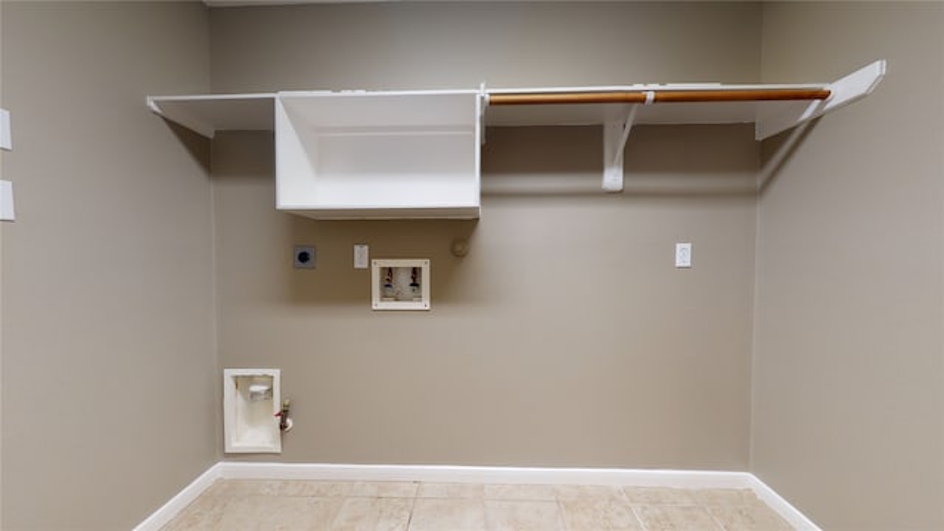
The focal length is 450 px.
[request] Is the shelf bracket @ (615, 148) less than 0.9 meters from the camera?
[reply] No.
[request] Please determine whether the white shelf panel @ (449, 132) is closer to the camera than the wooden closet rod.
[reply] No.
[request] Please tell me the depth of the vent opening in wall as seen from the camera.
[reply] 2.08 meters.
